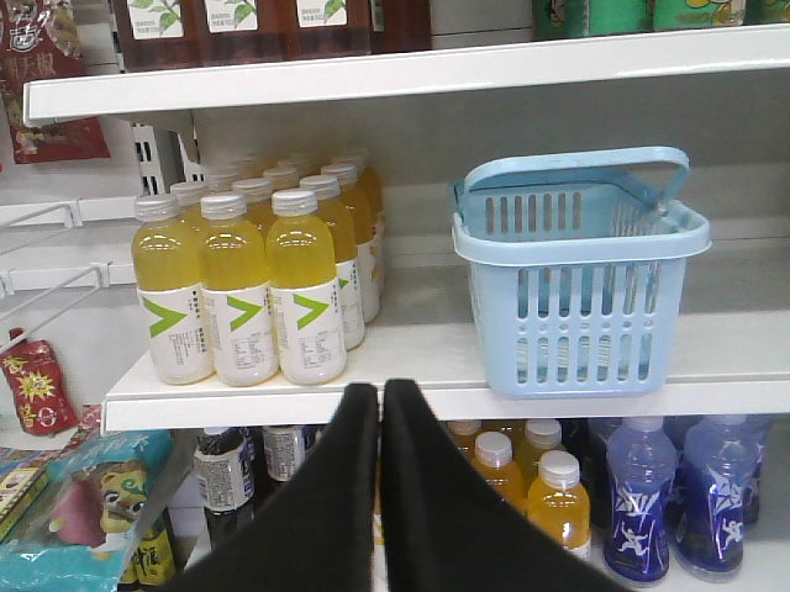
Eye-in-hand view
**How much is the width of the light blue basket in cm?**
16.6 cm

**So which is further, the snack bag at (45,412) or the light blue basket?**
the snack bag

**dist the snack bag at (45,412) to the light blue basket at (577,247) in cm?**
89.8 cm

